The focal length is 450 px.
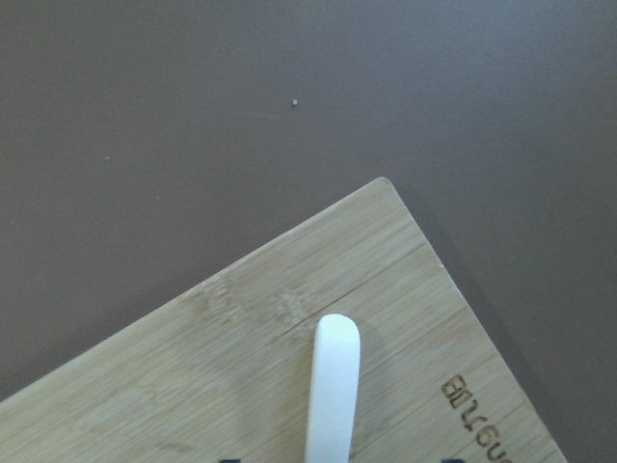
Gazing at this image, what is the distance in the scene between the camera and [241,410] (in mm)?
166

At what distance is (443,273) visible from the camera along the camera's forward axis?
7.20 inches

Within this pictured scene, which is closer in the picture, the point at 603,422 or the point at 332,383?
the point at 332,383

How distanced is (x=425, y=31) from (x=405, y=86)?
0.031 metres

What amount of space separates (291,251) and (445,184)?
81mm

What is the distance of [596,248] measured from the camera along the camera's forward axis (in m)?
0.211

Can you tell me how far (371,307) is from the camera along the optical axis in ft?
0.579

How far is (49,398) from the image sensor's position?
161 mm

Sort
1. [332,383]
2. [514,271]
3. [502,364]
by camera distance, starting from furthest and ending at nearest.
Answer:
[514,271] → [502,364] → [332,383]

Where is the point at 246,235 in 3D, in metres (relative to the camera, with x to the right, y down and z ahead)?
(-0.027, 0.001, 0.192)

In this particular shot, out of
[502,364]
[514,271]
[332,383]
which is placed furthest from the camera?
[514,271]

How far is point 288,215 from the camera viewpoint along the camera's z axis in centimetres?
19.5

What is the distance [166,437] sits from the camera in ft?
0.531

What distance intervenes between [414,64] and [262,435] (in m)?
0.175

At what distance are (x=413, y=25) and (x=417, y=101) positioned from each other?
39 millimetres

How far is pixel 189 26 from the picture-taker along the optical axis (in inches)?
7.96

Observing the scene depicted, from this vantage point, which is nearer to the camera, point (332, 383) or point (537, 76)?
point (332, 383)

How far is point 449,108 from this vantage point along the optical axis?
21.2 cm

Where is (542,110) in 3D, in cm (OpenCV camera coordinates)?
(11.3, -6.0, 21.8)

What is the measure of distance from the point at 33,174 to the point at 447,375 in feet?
0.614

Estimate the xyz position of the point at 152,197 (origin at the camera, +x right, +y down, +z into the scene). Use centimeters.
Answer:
(-6.6, -1.6, 19.0)

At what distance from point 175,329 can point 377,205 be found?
9.2 centimetres

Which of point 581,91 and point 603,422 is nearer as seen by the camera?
point 603,422
